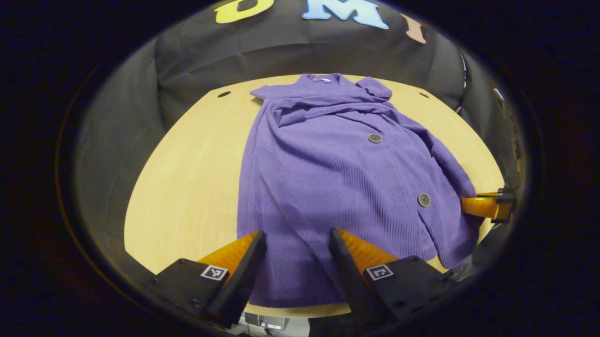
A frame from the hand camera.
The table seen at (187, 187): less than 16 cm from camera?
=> No.
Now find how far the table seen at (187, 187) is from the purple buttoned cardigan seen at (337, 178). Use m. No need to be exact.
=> 0.25 m.
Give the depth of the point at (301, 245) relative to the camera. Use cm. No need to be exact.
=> 14 cm.
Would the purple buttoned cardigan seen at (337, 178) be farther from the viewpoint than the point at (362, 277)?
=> Yes.
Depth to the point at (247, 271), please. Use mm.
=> 79 mm.
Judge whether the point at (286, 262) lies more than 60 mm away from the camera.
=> Yes.
